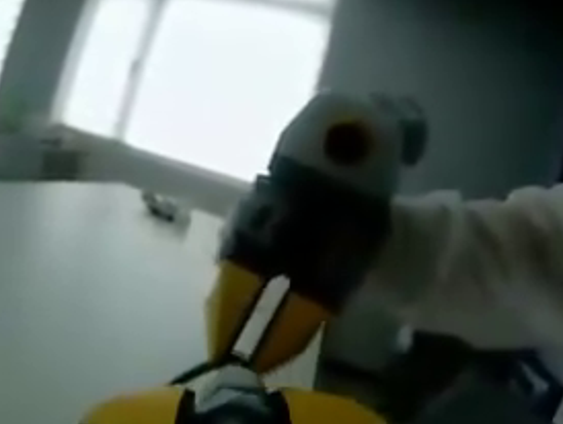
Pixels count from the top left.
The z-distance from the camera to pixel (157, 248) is 1.2 meters.
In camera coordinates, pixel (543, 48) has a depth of 2.1 meters.
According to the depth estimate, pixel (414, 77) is 2.3 meters from the camera.
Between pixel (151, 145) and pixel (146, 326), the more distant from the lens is pixel (151, 145).
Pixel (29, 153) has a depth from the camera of 1.5 meters.
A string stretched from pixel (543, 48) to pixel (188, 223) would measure 2.2 meters.
